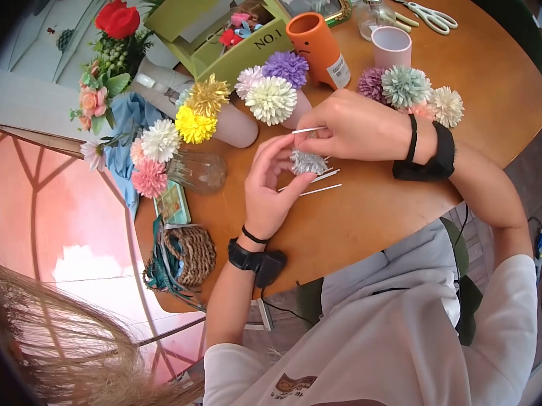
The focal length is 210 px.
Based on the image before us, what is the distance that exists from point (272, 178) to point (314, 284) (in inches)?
17.17

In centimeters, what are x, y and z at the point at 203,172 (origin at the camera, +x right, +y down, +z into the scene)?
(-14.7, -6.6, 43.2)

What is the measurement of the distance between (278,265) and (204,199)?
0.742 ft

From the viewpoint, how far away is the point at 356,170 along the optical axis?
295 millimetres

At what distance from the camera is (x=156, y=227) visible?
1.309ft

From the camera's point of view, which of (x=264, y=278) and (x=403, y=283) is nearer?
(x=264, y=278)

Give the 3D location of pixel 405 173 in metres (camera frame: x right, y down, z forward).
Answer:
(0.162, -0.035, 0.212)

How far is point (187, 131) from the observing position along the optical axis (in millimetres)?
269

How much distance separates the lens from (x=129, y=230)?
89.7cm

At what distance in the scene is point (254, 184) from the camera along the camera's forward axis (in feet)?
0.89

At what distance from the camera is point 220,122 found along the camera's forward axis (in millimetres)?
302

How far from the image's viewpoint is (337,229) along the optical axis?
0.30m

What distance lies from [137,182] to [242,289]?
0.24 metres

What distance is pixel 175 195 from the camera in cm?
46.4

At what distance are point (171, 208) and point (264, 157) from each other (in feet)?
1.05

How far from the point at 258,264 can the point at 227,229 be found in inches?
4.63

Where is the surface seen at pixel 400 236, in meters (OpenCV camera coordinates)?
(0.189, 0.051, 0.260)

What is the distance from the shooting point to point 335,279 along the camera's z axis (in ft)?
1.78

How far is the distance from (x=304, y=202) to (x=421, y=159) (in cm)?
19.7
